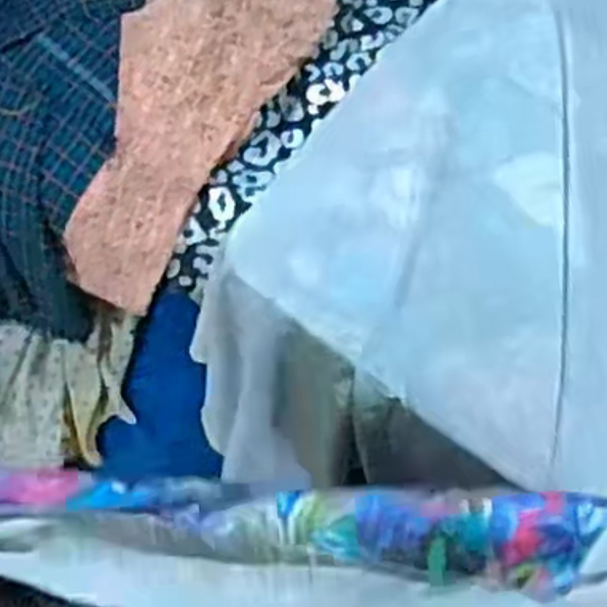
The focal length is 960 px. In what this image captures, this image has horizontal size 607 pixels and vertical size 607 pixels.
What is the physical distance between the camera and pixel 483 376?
25.50 inches

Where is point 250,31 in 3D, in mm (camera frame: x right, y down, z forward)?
(-52, -268, 930)

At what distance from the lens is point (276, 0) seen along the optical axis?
3.163 ft

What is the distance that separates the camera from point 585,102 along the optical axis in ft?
2.47

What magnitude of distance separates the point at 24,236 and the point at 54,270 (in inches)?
1.71

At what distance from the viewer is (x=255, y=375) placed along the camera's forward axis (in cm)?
78.6

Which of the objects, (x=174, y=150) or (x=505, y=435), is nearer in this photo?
(x=505, y=435)

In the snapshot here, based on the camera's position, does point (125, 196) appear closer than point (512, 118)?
No

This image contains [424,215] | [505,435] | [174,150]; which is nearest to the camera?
[505,435]

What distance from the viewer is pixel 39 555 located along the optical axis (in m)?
0.50

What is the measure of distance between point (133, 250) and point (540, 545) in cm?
47.6

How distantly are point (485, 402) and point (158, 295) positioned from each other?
40.0 cm

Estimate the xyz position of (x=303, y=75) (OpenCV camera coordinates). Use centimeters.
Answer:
(0.0, -23.1, 96.3)

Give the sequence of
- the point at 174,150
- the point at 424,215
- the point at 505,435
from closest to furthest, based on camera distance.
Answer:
the point at 505,435 → the point at 424,215 → the point at 174,150

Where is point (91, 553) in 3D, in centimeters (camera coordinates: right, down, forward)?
(-11.1, 13.0, 50.7)

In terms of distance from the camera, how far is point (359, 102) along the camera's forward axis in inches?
30.81

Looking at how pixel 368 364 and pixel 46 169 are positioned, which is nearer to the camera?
pixel 368 364

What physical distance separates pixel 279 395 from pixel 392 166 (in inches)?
8.10

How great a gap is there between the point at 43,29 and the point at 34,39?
0.042ft

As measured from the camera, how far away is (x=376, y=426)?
680mm

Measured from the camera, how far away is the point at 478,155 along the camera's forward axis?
73.5 centimetres

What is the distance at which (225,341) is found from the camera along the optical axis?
2.662 feet

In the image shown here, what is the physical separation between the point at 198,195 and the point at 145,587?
1.435ft
